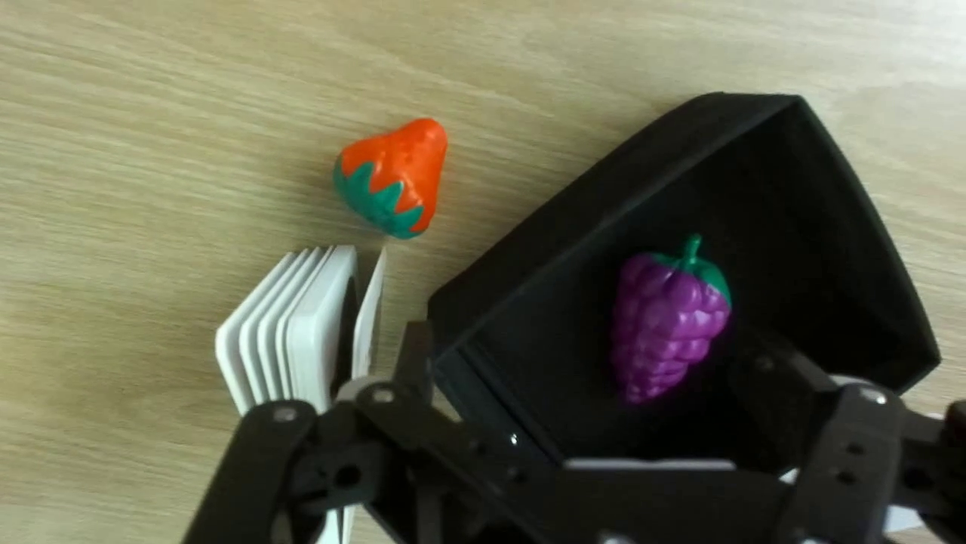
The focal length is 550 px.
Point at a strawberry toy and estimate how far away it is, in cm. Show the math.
Pixel: (387, 171)
Opposite edges: (336, 163), (438, 182)
Apparent size = √((438 − 336)² + (182 − 163)²) = 104 px
Actual size ≈ 3.9 cm
Distance = focal length × actual size / apparent size = 550 × 3.9 / 104 = 20.6 cm
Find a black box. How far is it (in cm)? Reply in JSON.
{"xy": [733, 172], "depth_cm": 25.8}
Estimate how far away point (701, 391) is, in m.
0.29
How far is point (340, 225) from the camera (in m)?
0.25
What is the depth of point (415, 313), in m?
0.27
